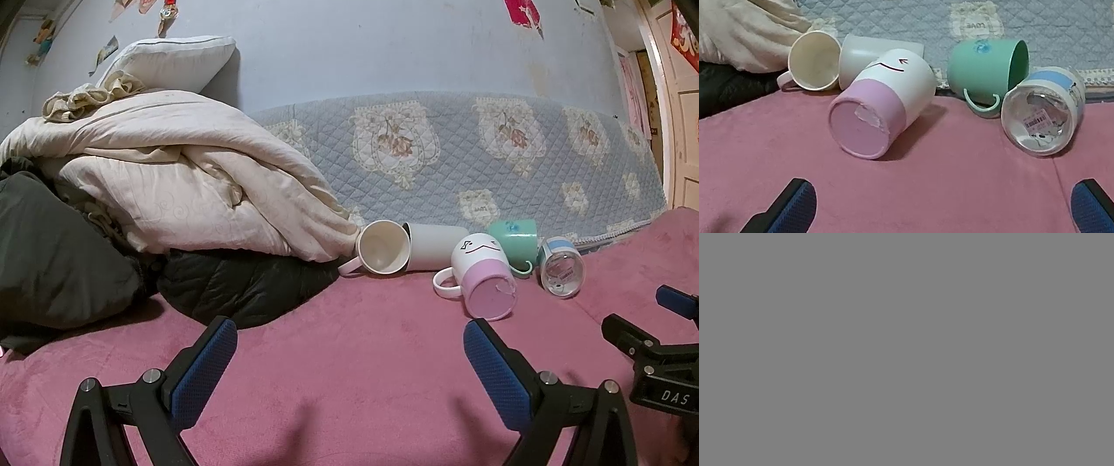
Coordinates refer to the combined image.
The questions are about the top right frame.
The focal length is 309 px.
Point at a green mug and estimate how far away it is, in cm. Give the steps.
Pixel: (990, 70)
Edge pixels: (987, 39), (987, 118)
Apparent size = 118 - 39 = 79 px
True size ~ 10.0 cm
Distance from the camera = focal length * true size / apparent size = 309 * 10.0 / 79 = 39.1 cm
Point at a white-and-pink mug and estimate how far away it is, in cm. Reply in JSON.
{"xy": [882, 103], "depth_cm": 25.2}
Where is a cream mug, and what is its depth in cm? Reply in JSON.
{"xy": [815, 60], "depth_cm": 40.0}
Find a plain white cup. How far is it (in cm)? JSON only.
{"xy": [857, 58], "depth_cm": 38.7}
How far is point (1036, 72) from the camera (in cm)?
34.0
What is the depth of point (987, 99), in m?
0.373
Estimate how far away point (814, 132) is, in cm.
29.9
